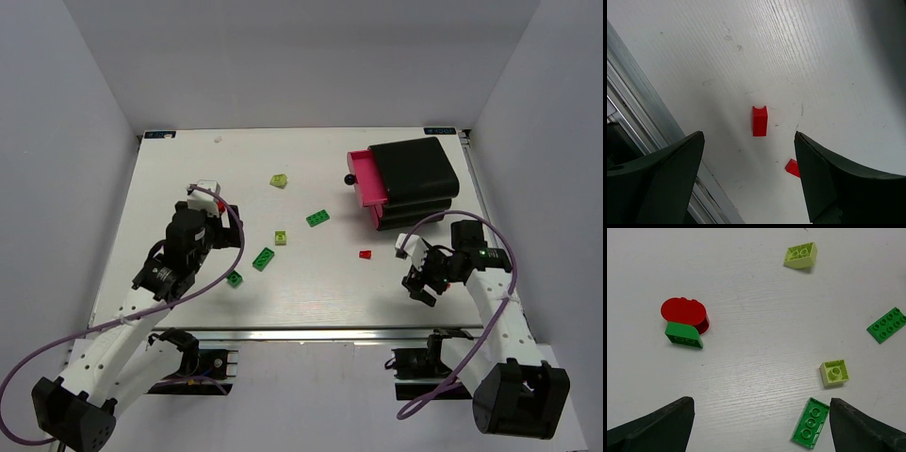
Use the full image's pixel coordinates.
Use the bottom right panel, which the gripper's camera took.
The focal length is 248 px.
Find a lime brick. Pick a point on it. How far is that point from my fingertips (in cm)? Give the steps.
Where the fingertips would meet: at (760, 403), depth ≈ 14.9 cm
Lime brick: at (834, 373), depth ≈ 35.8 cm
Forward = object depth - fingertip depth = 35.8 - 14.9 = 20.9 cm
Right of the fingertips ≈ 9.9 cm
Down from the fingertips ≈ -2.0 cm
Distance = √(forward² + right² + down²) = √(20.9² + 9.9² + (-2.0)²) = 23.2 cm
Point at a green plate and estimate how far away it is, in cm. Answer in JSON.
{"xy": [810, 421], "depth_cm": 34.0}
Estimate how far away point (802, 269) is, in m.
0.417
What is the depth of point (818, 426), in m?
0.339
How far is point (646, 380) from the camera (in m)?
0.345
